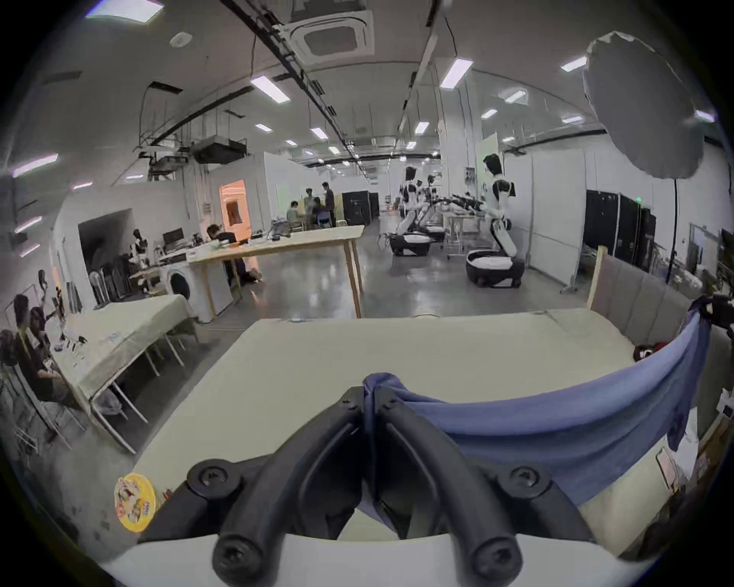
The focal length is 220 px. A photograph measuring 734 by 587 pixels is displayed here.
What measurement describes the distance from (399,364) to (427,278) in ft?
7.223

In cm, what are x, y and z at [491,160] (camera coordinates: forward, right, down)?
(188.1, 139.2, -150.1)

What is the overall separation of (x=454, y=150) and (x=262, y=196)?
5744mm

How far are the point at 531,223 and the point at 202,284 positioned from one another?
444.8 cm

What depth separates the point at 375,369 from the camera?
73.1cm

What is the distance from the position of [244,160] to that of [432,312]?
7.211 m

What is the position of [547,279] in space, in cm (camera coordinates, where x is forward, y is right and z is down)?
(238.8, 255.1, -20.6)

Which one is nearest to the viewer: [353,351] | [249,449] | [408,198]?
[249,449]

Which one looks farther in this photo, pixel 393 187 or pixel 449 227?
pixel 393 187

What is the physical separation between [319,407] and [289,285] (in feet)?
8.755

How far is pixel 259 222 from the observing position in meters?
6.243

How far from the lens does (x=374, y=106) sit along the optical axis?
229.90 inches

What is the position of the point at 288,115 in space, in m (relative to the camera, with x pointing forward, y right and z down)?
(5.567, -2.722, -6.190)

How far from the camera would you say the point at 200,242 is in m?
3.764

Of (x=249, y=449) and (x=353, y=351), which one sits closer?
(x=249, y=449)

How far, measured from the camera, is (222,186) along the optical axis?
577.6 centimetres

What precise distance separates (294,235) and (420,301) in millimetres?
1451

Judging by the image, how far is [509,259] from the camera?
7.110ft

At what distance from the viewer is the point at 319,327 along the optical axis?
1.012 m

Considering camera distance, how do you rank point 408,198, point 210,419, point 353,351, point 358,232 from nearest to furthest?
point 210,419
point 353,351
point 358,232
point 408,198

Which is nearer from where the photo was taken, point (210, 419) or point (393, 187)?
point (210, 419)

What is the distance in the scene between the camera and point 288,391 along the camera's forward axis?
0.649m

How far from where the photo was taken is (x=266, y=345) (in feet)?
2.949
